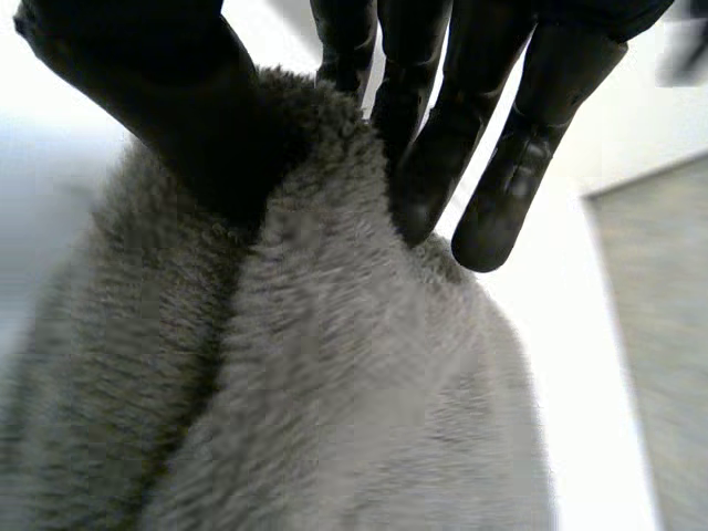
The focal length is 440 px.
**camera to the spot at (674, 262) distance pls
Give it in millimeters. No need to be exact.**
655 millimetres

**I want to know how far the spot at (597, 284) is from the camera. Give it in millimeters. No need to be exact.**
653 millimetres

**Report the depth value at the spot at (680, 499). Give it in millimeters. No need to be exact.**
517 millimetres

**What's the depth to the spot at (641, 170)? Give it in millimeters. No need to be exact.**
737 millimetres

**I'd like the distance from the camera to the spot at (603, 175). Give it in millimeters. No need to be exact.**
756 millimetres

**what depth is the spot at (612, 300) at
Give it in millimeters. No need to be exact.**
692 millimetres

